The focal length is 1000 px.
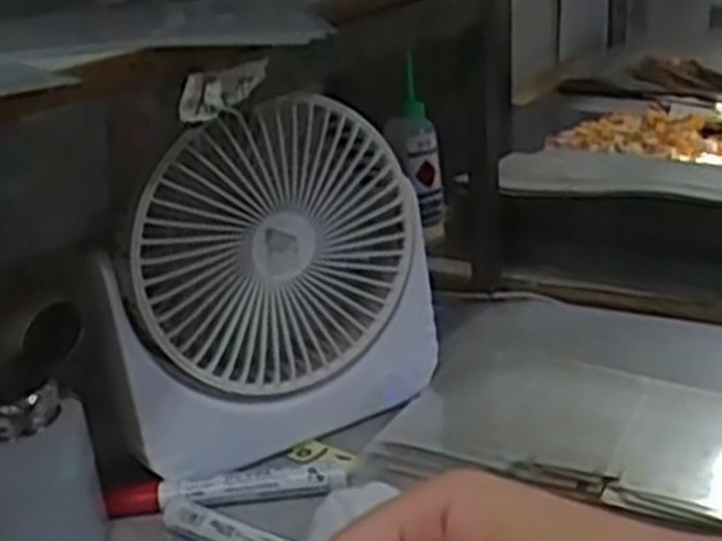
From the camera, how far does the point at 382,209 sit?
570 millimetres

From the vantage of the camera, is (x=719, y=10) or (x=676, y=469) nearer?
(x=676, y=469)

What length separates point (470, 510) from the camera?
30.7 cm

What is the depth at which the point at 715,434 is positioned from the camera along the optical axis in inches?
21.62

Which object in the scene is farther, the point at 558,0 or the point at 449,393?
the point at 558,0

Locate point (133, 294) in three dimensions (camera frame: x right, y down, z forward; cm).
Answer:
(-11.5, 1.3, 51.9)

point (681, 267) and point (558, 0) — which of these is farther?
point (558, 0)

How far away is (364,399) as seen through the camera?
0.61m

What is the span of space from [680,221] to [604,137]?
52.9 centimetres

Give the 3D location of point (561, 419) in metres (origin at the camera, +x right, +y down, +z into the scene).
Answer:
(0.119, 0.089, 0.584)

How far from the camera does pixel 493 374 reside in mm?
651

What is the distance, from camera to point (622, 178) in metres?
0.83

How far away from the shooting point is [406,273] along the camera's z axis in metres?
0.60

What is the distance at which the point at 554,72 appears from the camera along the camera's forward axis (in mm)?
1812

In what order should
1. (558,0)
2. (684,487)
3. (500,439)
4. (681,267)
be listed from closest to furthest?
1. (684,487)
2. (500,439)
3. (681,267)
4. (558,0)

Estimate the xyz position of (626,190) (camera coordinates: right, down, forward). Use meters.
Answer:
(0.217, -0.066, 0.802)

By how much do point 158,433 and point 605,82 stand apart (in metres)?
1.23

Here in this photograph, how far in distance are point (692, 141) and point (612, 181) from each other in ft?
1.62

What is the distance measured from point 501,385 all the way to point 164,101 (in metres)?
0.32

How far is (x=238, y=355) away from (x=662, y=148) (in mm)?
822

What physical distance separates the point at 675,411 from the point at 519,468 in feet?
0.35

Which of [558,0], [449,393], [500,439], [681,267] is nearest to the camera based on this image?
[500,439]

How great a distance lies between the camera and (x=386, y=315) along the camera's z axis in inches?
23.56
